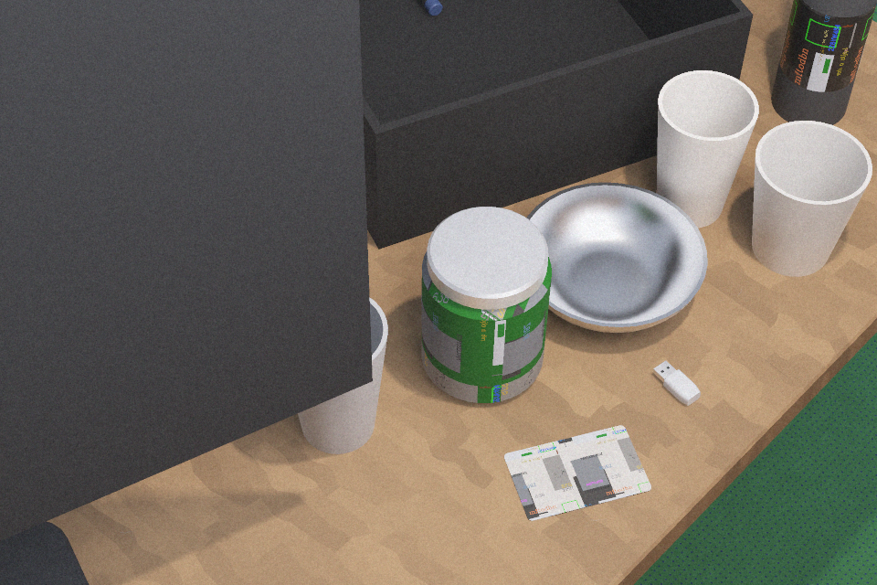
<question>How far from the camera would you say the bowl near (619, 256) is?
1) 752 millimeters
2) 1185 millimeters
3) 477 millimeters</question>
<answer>2</answer>
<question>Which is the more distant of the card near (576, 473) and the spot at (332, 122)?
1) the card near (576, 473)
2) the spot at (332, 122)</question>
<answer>1</answer>
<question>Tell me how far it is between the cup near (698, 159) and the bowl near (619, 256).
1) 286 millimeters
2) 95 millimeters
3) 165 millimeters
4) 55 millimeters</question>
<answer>2</answer>
